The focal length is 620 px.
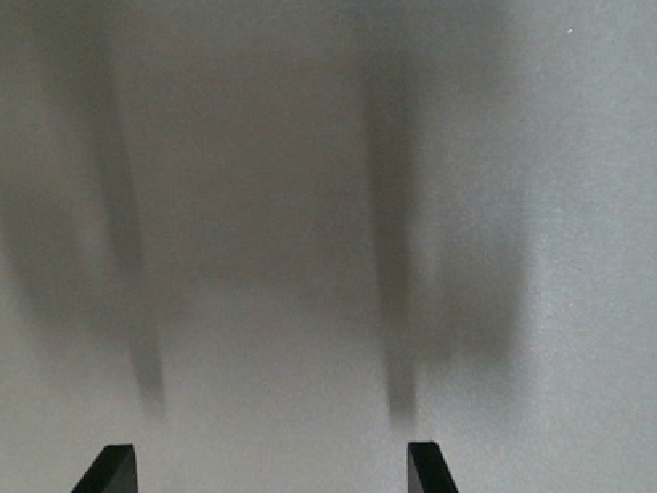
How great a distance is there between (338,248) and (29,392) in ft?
0.33

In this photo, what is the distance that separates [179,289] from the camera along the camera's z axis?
0.552ft

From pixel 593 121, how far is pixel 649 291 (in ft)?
0.15

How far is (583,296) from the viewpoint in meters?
0.16

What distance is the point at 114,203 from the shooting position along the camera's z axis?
16.6 centimetres

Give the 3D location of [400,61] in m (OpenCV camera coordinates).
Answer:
(0.017, -0.045, 0.151)

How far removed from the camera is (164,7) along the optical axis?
151 millimetres

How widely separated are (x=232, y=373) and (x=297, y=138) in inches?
2.64

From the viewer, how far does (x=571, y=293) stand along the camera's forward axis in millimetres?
159

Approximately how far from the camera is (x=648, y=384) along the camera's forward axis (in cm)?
16.2

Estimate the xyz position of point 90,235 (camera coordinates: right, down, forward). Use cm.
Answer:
(-6.5, -0.3, 16.8)

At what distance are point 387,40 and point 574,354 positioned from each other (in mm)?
93

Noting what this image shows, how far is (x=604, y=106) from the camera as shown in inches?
5.82

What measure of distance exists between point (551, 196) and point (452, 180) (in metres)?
0.03

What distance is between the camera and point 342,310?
166 mm

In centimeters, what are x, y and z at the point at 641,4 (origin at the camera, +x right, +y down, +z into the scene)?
(7.2, -5.6, 14.2)

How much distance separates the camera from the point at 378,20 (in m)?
0.15
